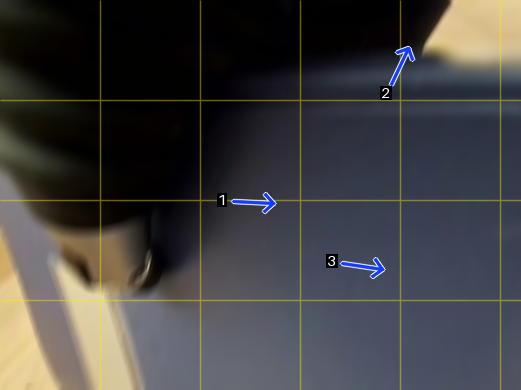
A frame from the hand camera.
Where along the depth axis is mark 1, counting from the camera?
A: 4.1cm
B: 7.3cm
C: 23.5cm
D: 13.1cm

B

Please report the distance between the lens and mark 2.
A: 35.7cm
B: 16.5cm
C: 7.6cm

C

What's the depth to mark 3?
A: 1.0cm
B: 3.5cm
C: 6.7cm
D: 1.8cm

C

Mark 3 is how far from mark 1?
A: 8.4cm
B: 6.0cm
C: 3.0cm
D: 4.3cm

C

